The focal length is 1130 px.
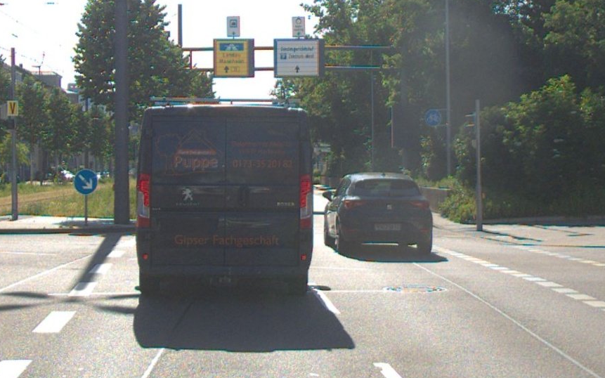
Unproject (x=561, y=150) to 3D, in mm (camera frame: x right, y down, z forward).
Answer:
(7983, -1164, 35298)

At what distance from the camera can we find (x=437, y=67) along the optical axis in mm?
44765

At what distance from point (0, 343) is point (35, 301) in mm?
2873

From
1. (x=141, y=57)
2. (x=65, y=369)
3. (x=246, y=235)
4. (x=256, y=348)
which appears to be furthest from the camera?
(x=141, y=57)

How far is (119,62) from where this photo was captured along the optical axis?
102 ft

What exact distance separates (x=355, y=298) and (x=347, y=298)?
189 mm

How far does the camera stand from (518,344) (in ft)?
32.3

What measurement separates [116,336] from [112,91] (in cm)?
2685

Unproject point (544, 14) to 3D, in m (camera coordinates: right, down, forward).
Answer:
(10.13, -6.97, 47.55)

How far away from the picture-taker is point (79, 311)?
11836 mm

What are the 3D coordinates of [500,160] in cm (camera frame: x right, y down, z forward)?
(633, -87, 3647)

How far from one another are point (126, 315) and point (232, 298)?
1740 mm

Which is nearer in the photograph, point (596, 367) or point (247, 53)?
point (596, 367)

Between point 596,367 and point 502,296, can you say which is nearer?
point 596,367

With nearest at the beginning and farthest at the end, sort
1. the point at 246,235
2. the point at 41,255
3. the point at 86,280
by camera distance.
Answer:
1. the point at 246,235
2. the point at 86,280
3. the point at 41,255

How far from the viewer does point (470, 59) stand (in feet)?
138

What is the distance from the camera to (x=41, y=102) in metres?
76.3

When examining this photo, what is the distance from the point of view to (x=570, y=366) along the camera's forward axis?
345 inches

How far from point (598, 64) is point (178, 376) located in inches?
1270

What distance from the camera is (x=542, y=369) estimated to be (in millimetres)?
8696

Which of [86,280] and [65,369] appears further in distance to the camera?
[86,280]

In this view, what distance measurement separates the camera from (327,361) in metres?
8.98

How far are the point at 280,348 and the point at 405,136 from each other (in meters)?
43.4
